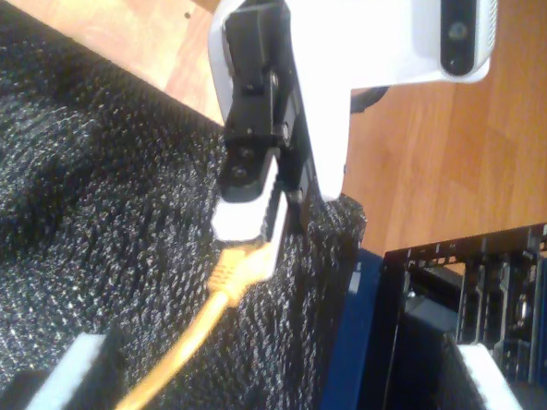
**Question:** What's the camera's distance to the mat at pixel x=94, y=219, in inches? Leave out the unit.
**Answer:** 18.8

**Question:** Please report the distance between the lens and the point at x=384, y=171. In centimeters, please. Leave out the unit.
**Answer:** 203.0

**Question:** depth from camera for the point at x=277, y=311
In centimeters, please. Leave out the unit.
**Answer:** 55.7

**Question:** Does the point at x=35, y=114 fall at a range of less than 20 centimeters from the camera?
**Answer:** Nope.

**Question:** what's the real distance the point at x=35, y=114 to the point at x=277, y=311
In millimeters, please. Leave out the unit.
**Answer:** 282

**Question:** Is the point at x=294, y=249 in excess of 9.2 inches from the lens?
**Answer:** Yep.

